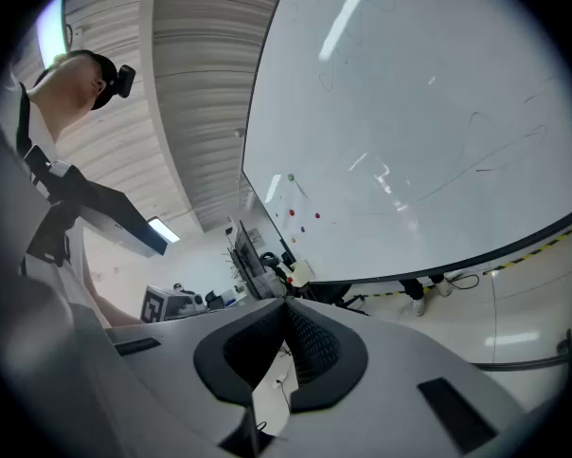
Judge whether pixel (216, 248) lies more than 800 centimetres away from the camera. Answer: No.
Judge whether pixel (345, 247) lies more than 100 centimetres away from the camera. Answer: No.
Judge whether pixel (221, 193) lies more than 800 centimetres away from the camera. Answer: No.
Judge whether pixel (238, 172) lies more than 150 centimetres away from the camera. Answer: Yes.
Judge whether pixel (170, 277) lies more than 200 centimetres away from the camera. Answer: Yes.
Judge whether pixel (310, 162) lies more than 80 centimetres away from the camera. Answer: No.
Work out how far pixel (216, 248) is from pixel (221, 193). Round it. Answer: 154 centimetres.
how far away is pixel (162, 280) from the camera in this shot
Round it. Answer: 298 centimetres.
